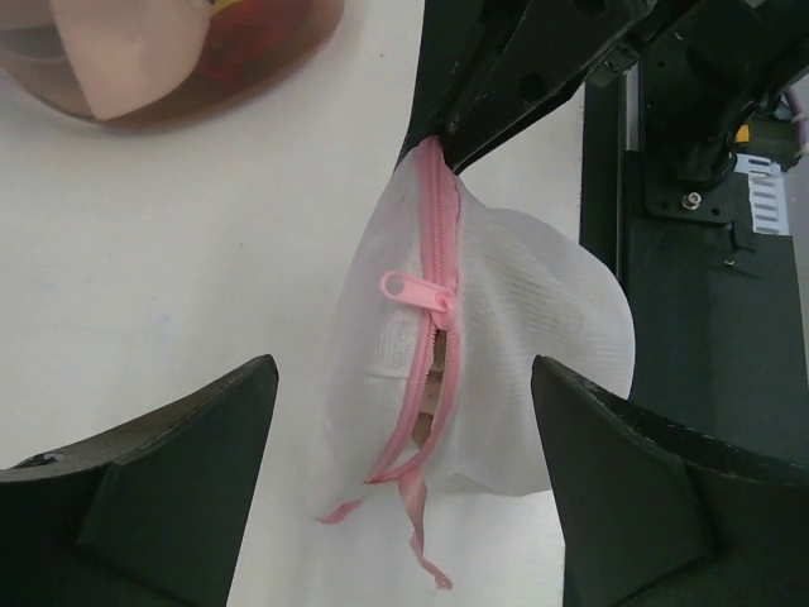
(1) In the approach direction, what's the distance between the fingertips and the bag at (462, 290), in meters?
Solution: 0.022 meters from the fingertips.
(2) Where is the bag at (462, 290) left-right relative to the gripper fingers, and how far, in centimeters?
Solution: About 1.9 centimeters to the right.
